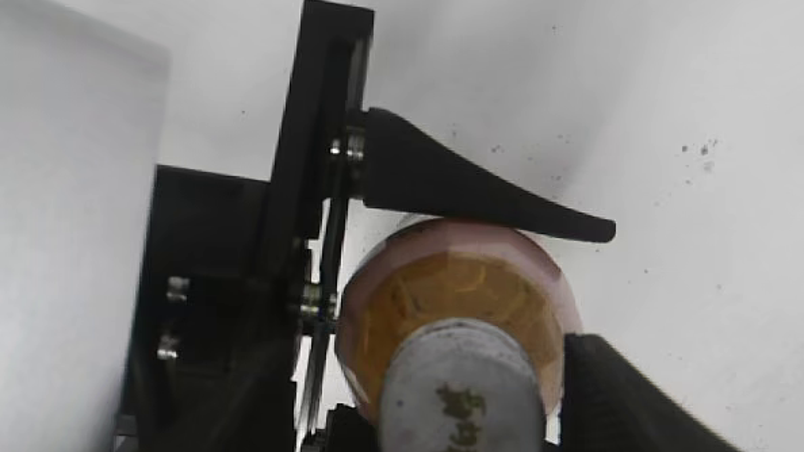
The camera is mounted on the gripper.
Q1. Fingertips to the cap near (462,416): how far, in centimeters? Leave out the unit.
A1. 0.9

